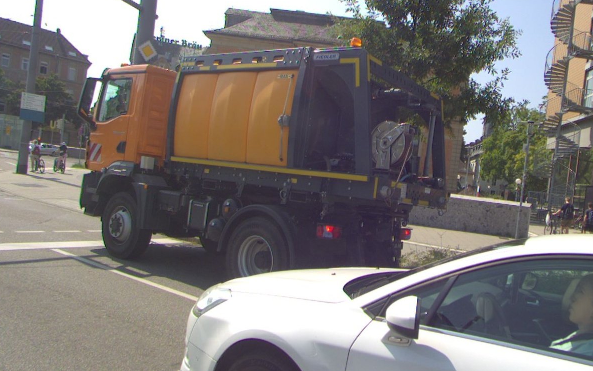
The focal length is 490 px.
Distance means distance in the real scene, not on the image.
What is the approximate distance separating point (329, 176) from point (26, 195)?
14.7 meters

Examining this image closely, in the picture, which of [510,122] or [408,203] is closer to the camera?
[408,203]

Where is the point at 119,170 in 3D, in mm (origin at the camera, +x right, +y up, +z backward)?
(-2742, 221, -8245)

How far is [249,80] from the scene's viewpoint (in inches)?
260

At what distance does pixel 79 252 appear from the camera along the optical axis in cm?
831

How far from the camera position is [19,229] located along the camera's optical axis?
991 centimetres

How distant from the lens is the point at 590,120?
32.1 metres

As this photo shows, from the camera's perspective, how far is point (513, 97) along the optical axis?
7101 mm

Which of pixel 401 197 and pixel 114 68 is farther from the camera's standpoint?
pixel 114 68

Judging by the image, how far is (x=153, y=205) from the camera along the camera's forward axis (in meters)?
7.75

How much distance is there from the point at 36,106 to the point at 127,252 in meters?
20.9

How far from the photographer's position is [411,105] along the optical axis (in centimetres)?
685

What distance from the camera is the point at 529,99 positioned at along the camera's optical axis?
6993 mm

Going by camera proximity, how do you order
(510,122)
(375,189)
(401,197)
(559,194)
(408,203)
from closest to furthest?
(375,189)
(401,197)
(408,203)
(510,122)
(559,194)

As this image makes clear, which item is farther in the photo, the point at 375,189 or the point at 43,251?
the point at 43,251

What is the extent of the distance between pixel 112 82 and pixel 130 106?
2.70 feet

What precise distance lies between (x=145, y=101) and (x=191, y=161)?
164 centimetres

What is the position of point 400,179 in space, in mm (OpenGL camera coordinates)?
(1221, 66, -5673)

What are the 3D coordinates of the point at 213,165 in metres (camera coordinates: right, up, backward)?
(-1.09, 0.26, -6.84)

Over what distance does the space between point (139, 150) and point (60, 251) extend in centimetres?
195

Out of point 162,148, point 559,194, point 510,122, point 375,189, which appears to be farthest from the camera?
point 559,194

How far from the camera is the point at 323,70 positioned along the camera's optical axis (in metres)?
6.11

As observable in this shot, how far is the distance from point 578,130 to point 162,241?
3343 centimetres
